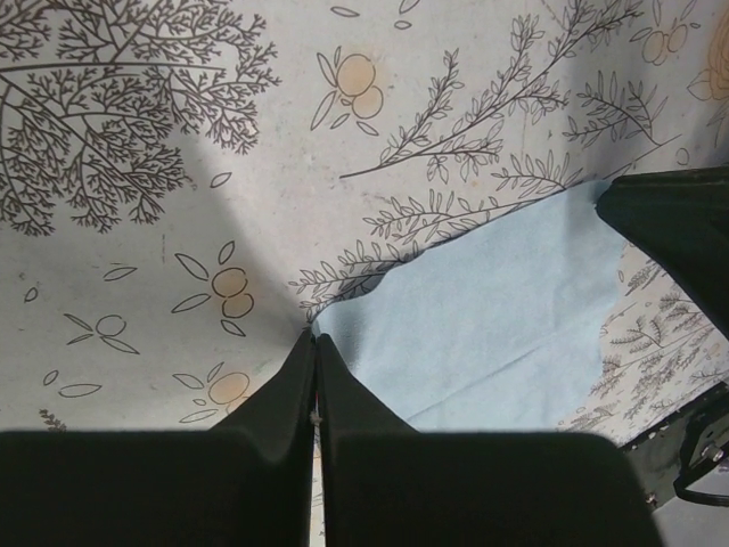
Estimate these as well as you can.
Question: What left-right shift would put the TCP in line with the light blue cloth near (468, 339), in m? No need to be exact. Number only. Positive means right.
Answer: +0.06

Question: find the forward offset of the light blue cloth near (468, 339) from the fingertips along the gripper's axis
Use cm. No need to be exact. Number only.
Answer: 2

